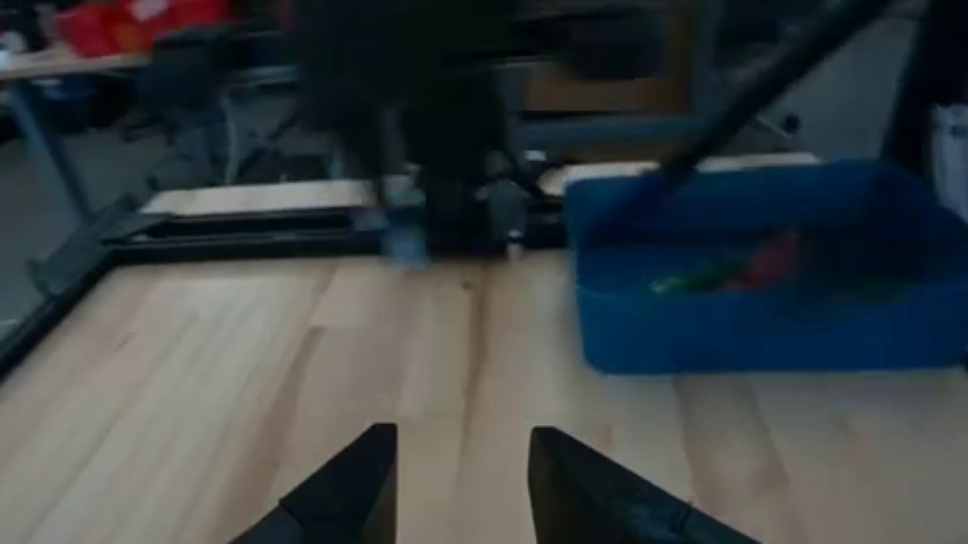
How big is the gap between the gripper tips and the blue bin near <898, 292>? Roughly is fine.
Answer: approx. 39 centimetres
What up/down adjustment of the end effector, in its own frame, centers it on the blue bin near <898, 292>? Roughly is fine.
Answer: down: 4 centimetres
